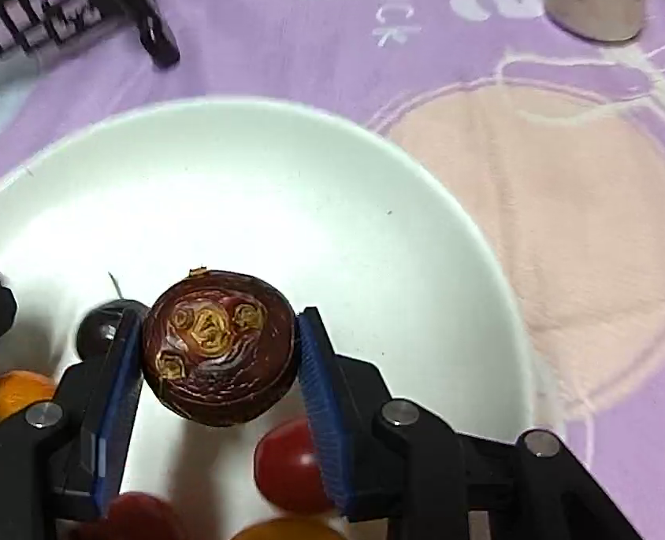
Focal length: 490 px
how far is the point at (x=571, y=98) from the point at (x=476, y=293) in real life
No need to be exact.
0.13 m
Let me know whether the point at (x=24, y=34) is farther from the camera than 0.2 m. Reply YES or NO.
YES
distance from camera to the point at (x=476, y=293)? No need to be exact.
0.14 m
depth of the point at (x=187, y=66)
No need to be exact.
0.27 m
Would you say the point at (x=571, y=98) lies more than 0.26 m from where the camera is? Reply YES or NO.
NO
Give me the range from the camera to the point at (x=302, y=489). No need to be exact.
0.12 m
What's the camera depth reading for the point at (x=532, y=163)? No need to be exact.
0.19 m
